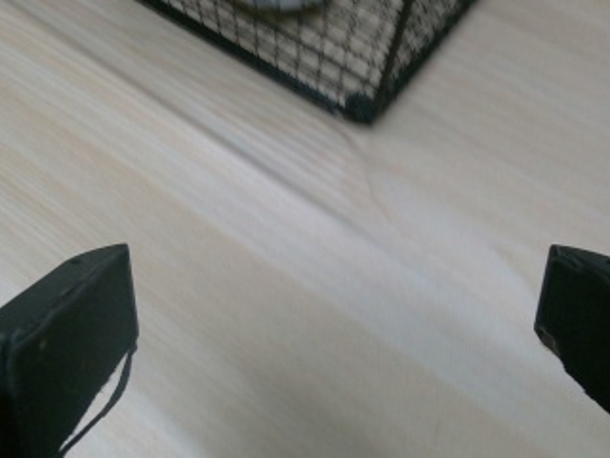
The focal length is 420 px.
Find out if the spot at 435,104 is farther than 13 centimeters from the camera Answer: yes
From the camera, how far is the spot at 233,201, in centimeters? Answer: Approximately 19.8 centimeters.
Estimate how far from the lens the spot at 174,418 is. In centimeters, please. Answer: 15.9 centimeters or so.
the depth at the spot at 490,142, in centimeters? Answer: Depth: 22.1 centimeters.
